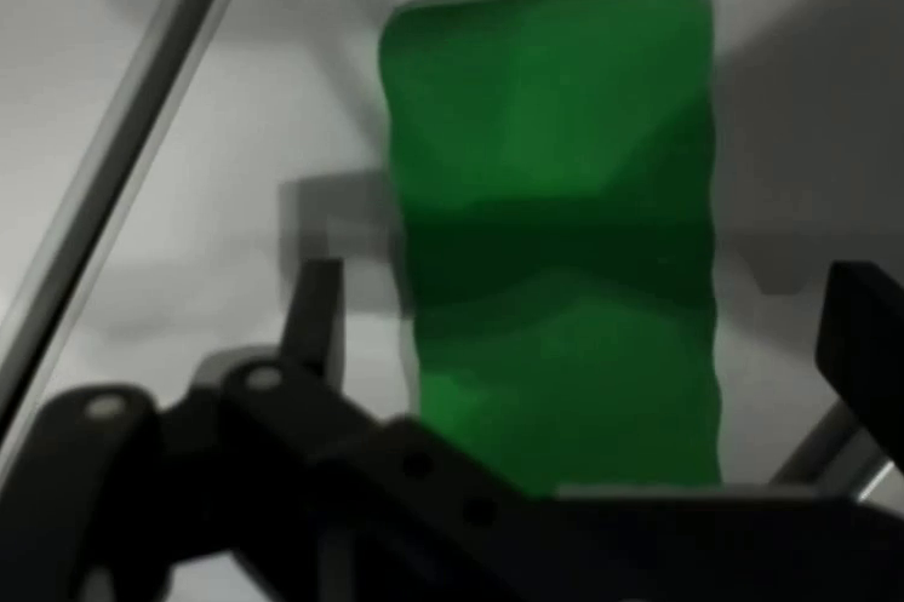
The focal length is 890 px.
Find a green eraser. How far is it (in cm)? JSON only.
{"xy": [561, 120], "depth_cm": 15.7}
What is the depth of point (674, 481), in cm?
17.4
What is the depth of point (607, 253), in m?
0.16
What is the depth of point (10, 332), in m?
0.19
